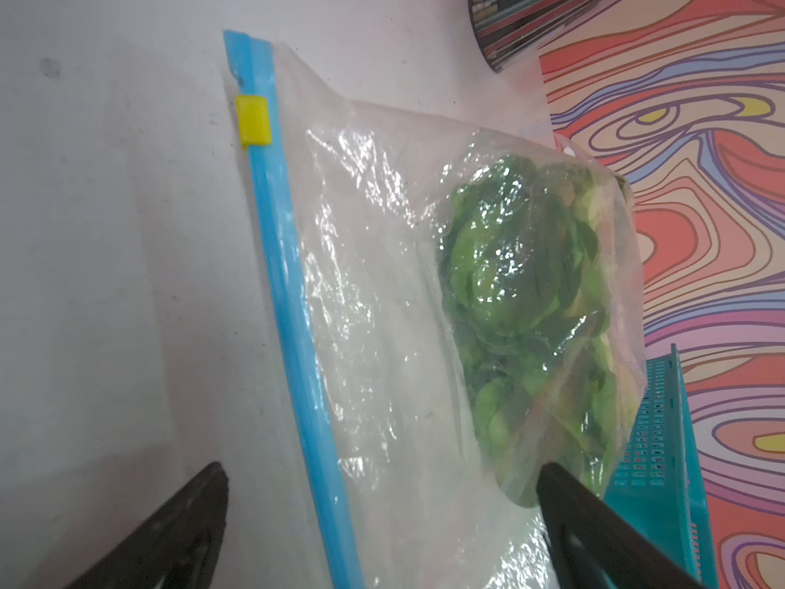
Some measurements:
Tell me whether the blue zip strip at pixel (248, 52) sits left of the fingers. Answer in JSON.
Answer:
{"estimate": true}
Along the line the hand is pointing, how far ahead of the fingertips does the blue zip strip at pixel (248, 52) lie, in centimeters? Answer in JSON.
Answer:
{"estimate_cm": 5.9}
